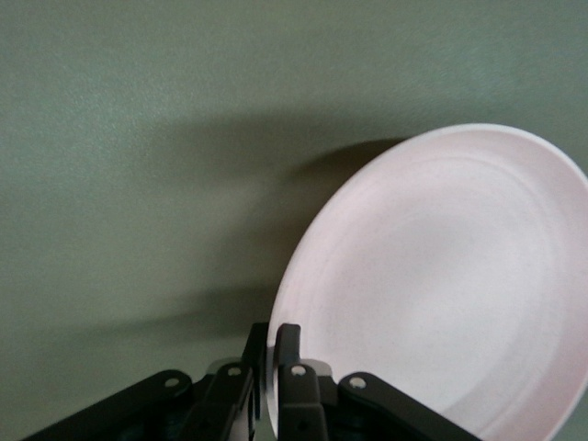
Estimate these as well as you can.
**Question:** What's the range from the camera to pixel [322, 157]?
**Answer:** 0.170 m

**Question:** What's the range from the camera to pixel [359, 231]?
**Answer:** 0.166 m

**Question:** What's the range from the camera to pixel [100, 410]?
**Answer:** 0.097 m

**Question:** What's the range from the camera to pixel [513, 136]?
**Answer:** 0.148 m

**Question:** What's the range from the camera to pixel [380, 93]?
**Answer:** 0.167 m

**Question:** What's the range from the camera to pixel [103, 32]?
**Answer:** 0.142 m

